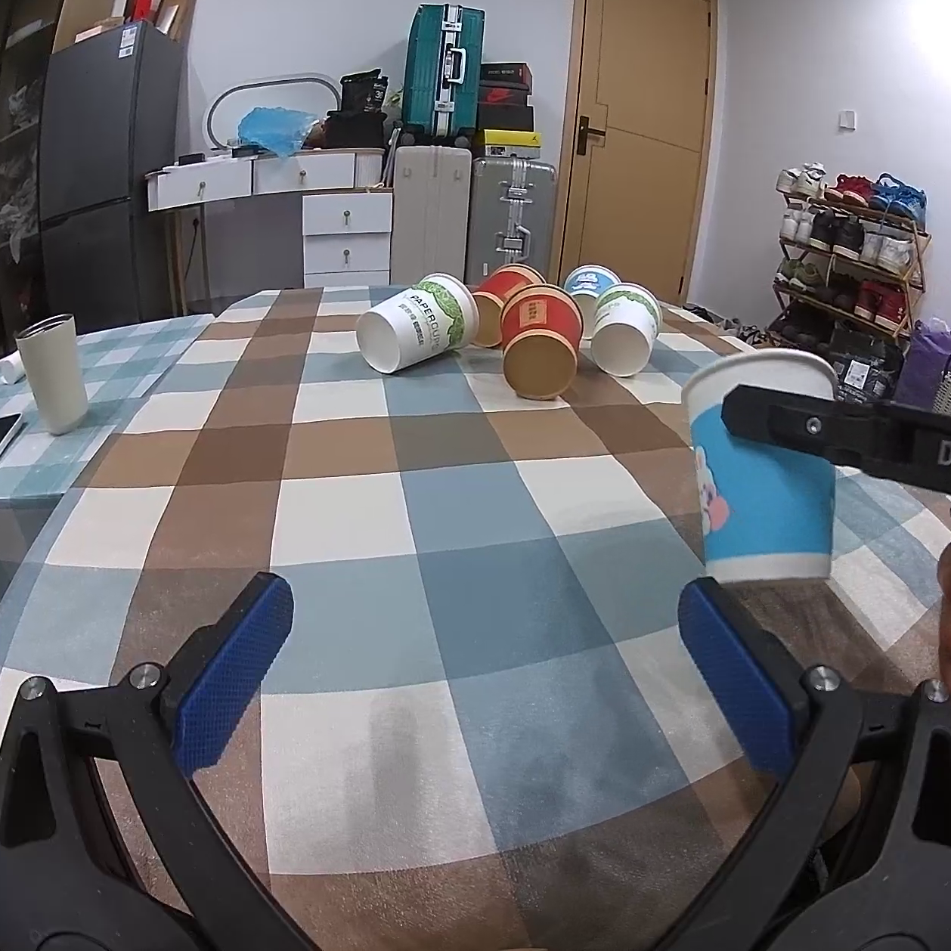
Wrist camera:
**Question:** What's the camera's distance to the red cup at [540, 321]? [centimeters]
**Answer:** 34.1 centimeters

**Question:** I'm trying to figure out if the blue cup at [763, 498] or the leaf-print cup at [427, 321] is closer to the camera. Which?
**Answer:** The blue cup

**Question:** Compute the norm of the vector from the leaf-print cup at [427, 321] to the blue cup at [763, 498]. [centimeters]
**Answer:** 29.1 centimeters

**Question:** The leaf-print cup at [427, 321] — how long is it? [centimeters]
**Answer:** 10.5 centimeters

